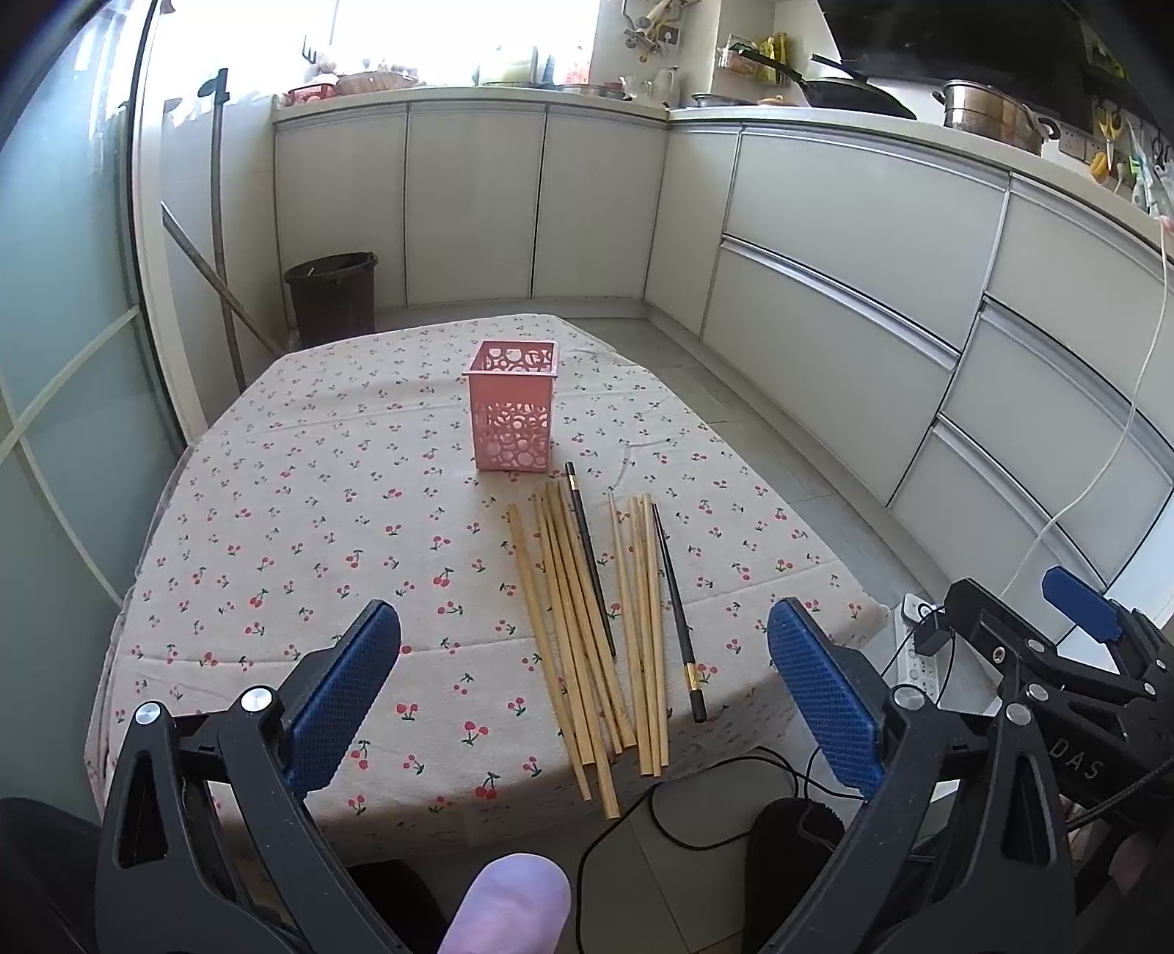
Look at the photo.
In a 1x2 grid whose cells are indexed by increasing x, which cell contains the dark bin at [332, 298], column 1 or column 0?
column 0
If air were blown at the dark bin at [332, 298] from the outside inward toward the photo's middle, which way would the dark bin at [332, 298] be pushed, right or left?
right
